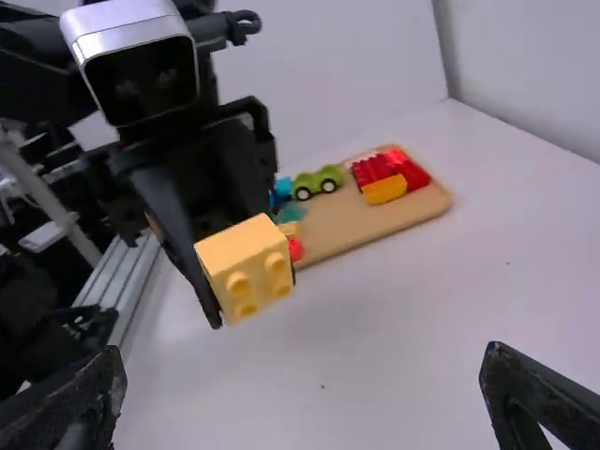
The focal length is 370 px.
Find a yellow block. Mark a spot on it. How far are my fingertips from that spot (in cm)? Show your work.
Where the fingertips would meet: pixel (303, 364), depth: about 9.5 cm
Yellow block: pixel (245, 258), depth: about 13.4 cm
Forward = object depth - fingertip depth = 13.4 - 9.5 = 3.9 cm
Right of the fingertips: about -2.1 cm
Down from the fingertips: about -2.4 cm
Total distance = sqrt(forward^2 + right^2 + down^2) = sqrt(3.9^2 + (-2.1)^2 + (-2.4)^2) = 5.0 cm
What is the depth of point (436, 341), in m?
0.34
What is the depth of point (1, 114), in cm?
22.0
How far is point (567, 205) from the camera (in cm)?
42.0
